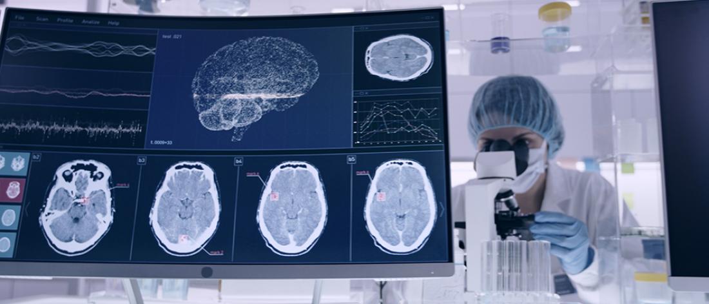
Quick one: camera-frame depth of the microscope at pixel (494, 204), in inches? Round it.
Looks like 56 in.
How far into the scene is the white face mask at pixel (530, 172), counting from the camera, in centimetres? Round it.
Somewhere near 204 cm.
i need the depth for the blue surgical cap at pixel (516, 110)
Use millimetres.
Somewhere near 2055 mm.
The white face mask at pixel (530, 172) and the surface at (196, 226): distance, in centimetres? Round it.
114 cm
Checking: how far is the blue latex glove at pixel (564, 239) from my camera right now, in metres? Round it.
Somewhere near 1.72 m.
